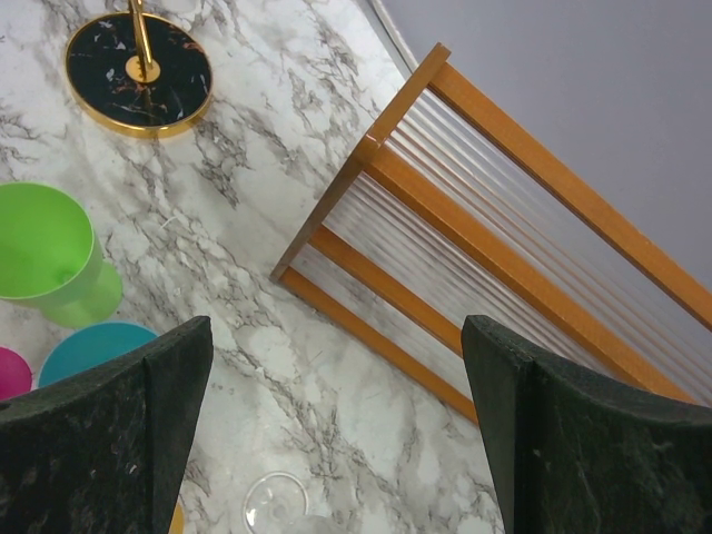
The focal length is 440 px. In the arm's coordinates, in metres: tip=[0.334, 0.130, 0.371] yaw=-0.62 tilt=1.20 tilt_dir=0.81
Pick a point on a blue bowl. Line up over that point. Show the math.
Blue bowl: at (92, 345)
Where the gripper would land: (231, 378)
Offset right in the image: about -0.107 m
Offset up in the image: about 0.012 m
Image right, in the arm's axes = (cos(yaw), sin(yaw)) = (cos(-0.62), sin(-0.62)) = (0.814, -0.581)
Image up, in the arm's axes = (-sin(yaw), cos(yaw)) = (0.581, 0.814)
Move = offset right * image right + offset up * image up = -0.107 * (0.814, -0.581) + 0.012 * (0.581, 0.814) = (-0.080, 0.072) m
Goal = tip + move = (0.334, 0.130) + (-0.080, 0.072) = (0.254, 0.202) m
Distance to move = sqrt((-0.080)^2 + 0.072^2) = 0.108 m
Lined up before moving (within 0.02 m)? 0.108 >= 0.02, so no
